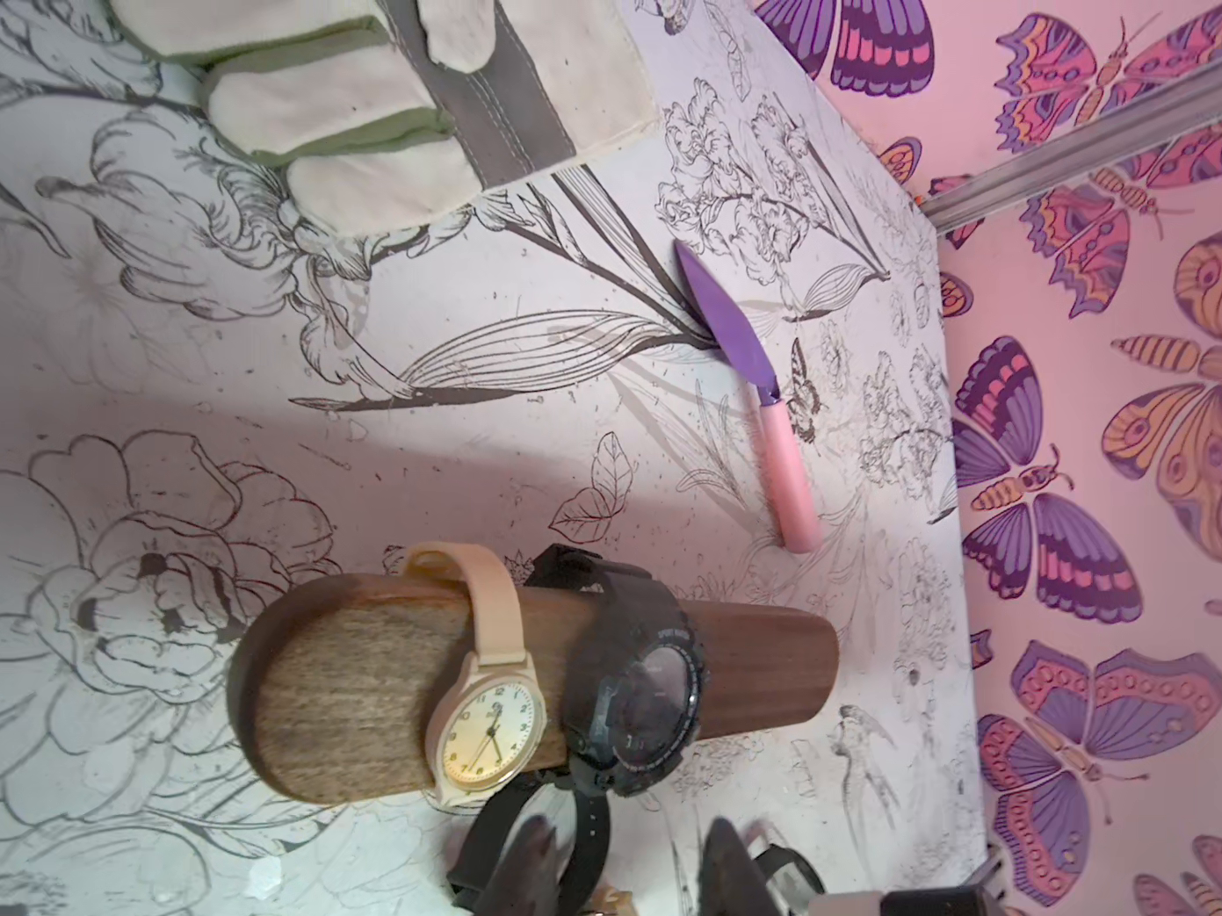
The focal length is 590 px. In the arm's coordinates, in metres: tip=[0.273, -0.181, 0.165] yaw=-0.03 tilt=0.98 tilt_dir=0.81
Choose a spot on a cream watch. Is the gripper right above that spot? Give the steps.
Cream watch: at (489, 732)
Where the gripper would land: (433, 781)
Offset right in the picture ≈ 0.014 m
Offset up in the picture ≈ 0.009 m
Picture right, in the arm's axes = (cos(yaw), sin(yaw)) = (cos(-0.03), sin(-0.03)) = (1.000, -0.030)
Picture up, in the arm's axes = (-sin(yaw), cos(yaw)) = (0.030, 1.000)
Move = offset right × picture right + offset up × picture up = 0.014 × (1.000, -0.030) + 0.009 × (0.030, 1.000) = (0.014, 0.009) m
Goal = tip + move = (0.273, -0.181) + (0.014, 0.009) = (0.287, -0.172) m
Distance to move = √(0.014² + 0.009²) = 0.017 m
Lined up (within 0.02 m)? 0.017 < 0.02, so yes
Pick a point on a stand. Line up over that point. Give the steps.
Stand: at (348, 696)
Where the gripper would land: (433, 781)
Offset right in the picture ≈ -0.021 m
Offset up in the picture ≈ 0.020 m
Picture right, in the arm's axes = (cos(yaw), sin(yaw)) = (cos(-0.03), sin(-0.03)) = (1.000, -0.030)
Picture up, in the arm's axes = (-sin(yaw), cos(yaw)) = (0.030, 1.000)
Move = offset right × picture right + offset up × picture up = -0.021 × (1.000, -0.030) + 0.020 × (0.030, 1.000) = (-0.020, 0.021) m
Goal = tip + move = (0.273, -0.181) + (-0.020, 0.021) = (0.253, -0.160) m
Distance to move = √((-0.020)² + 0.021²) = 0.029 m
Lined up to begin with (within 0.02 m)? 0.029 ≥ 0.02, so no
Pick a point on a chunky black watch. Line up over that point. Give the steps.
Chunky black watch: at (639, 713)
Where the gripper would land: (433, 781)
Offset right in the picture ≈ 0.060 m
Offset up in the picture ≈ 0.011 m
Picture right, in the arm's axes = (cos(yaw), sin(yaw)) = (cos(-0.03), sin(-0.03)) = (1.000, -0.030)
Picture up, in the arm's axes = (-sin(yaw), cos(yaw)) = (0.030, 1.000)
Move = offset right × picture right + offset up × picture up = 0.060 × (1.000, -0.030) + 0.011 × (0.030, 1.000) = (0.060, 0.009) m
Goal = tip + move = (0.273, -0.181) + (0.060, 0.009) = (0.333, -0.172) m
Distance to move = √(0.060² + 0.009²) = 0.061 m
Lined up to begin with (within 0.02 m)? 0.061 ≥ 0.02, so no
